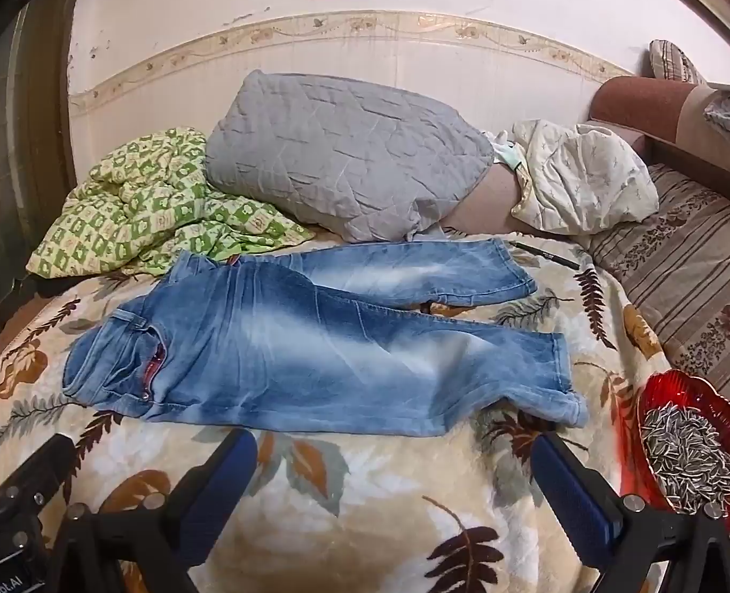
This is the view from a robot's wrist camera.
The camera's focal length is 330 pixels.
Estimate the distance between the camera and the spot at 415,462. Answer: Approx. 24.5 centimetres.
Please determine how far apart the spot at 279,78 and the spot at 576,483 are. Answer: Approx. 89.2 centimetres.
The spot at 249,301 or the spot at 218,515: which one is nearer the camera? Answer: The spot at 218,515.
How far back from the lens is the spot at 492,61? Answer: Approx. 74.1 centimetres.
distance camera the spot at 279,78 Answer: Approx. 66.7 centimetres.
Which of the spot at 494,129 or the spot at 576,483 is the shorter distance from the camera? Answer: The spot at 576,483.
